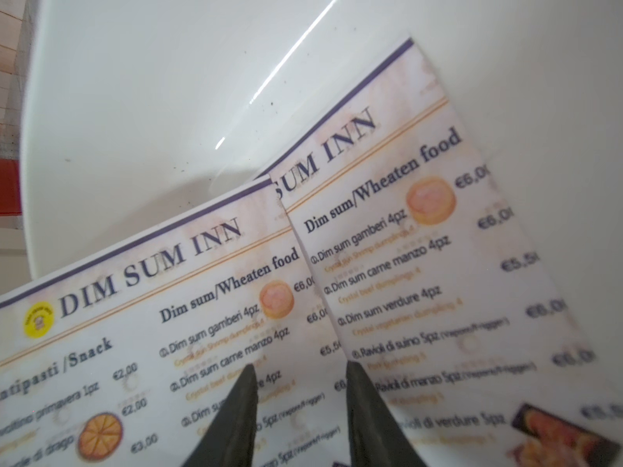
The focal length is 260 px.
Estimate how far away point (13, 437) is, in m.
0.09
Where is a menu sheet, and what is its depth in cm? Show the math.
Position in the image: (450, 312)
Endpoints: (347, 353), (534, 249)
Span in pixels = √((534 - 347)² + (353 - 249)²) = 214 px
True span ≈ 6.6 cm
Distance = focal length · true span / span in pixels = 260 · 6.6 / 214 = 8.0 cm
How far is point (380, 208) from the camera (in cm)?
9.0
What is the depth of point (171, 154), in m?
0.12
